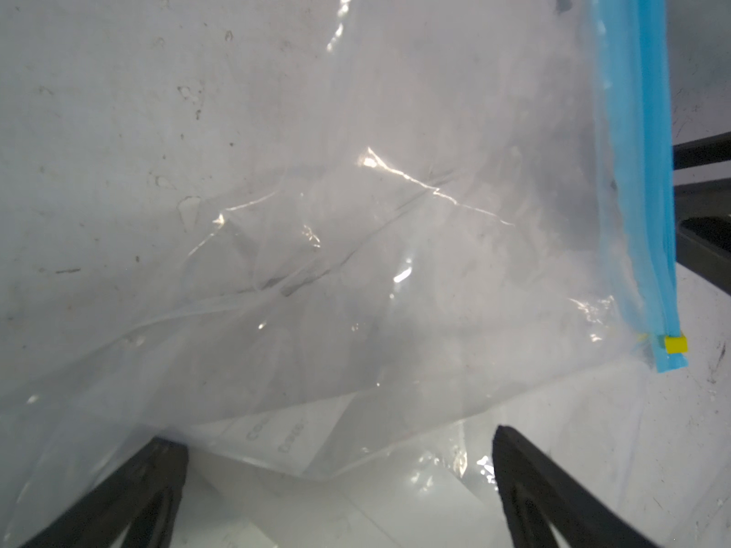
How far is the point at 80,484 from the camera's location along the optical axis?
0.09 meters

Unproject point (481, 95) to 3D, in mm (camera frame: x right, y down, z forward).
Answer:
(55, -80, 151)

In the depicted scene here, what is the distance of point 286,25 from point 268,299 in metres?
0.10

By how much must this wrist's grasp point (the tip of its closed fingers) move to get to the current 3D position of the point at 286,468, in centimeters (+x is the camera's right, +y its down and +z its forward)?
(-2.1, 1.5, 1.5)

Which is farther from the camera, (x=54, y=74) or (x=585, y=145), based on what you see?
(x=585, y=145)

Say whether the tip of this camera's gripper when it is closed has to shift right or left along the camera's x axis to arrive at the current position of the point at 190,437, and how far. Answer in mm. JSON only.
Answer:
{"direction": "left", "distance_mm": 49}

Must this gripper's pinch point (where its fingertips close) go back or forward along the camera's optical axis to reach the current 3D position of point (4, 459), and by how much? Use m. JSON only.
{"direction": "back", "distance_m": 0.017}

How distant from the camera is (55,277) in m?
0.08

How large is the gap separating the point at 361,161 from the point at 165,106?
70 millimetres

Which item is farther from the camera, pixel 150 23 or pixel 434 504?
pixel 434 504

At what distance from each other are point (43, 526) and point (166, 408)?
0.04m

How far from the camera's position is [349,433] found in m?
0.12

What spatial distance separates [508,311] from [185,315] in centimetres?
13.8

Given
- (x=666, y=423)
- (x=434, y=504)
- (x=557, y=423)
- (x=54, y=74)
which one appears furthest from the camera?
(x=666, y=423)

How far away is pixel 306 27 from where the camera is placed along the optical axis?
0.381 feet

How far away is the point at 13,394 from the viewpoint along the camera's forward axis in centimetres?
7.9

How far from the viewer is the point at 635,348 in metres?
0.19

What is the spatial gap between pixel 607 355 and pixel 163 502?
21.6cm

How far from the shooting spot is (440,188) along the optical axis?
139 millimetres

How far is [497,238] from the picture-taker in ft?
0.50

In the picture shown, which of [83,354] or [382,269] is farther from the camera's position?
[382,269]

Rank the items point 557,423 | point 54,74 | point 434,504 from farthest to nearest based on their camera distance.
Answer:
1. point 557,423
2. point 434,504
3. point 54,74

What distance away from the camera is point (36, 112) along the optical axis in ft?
0.27

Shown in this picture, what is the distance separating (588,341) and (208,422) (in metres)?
0.19

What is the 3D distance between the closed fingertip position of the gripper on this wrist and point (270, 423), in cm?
2.9

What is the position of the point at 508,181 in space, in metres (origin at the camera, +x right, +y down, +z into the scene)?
(0.070, -0.042, 0.156)

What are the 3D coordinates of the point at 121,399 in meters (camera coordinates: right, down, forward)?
(-0.074, 0.036, 0.089)
